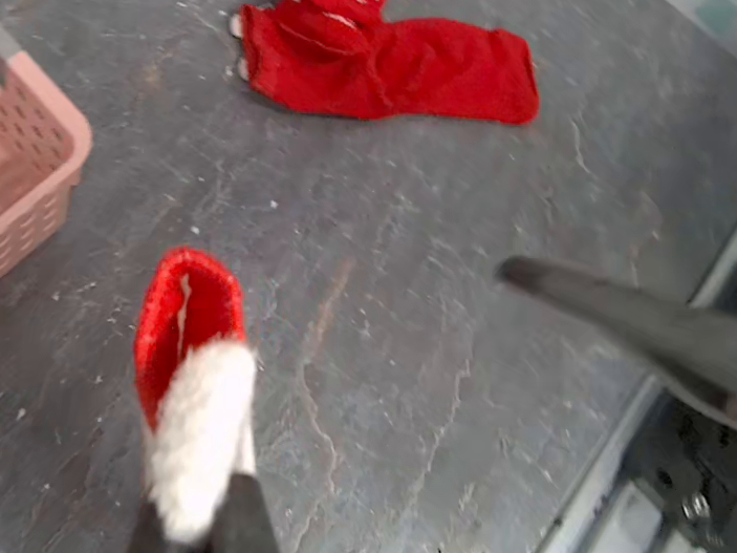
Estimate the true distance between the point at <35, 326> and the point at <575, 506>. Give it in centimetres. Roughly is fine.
30

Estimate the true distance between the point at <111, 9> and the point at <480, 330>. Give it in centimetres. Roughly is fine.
30

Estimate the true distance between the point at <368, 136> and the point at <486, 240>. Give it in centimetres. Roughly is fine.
10

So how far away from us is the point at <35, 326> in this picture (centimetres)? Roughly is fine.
35

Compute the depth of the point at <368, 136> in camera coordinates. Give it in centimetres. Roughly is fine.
48

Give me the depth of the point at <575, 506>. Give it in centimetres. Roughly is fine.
44

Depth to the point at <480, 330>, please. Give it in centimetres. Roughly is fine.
46

